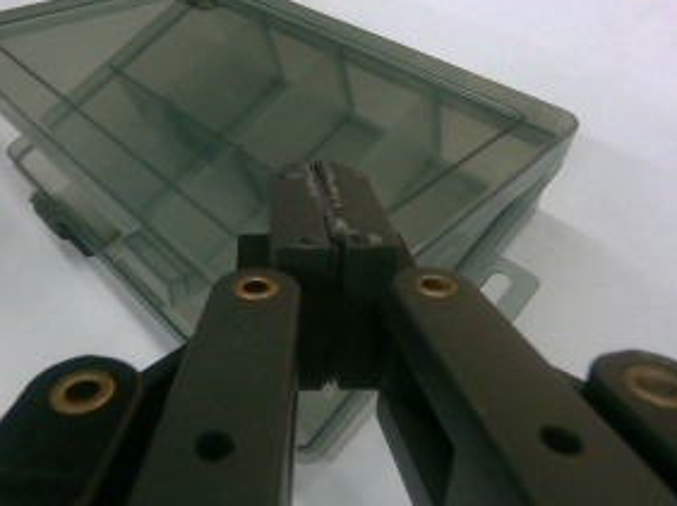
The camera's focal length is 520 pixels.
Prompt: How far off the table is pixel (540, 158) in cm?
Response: 4.2 cm

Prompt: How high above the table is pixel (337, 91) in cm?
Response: 2.7 cm

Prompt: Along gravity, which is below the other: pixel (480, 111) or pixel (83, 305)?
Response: pixel (83, 305)

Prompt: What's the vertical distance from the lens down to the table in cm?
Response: 19.2 cm

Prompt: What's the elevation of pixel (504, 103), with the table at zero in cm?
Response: 4.1 cm

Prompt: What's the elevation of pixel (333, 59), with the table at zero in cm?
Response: 3.2 cm

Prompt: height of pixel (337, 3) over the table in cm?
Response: 0.0 cm

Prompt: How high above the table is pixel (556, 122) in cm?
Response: 4.1 cm

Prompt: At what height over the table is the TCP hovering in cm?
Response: 9.4 cm

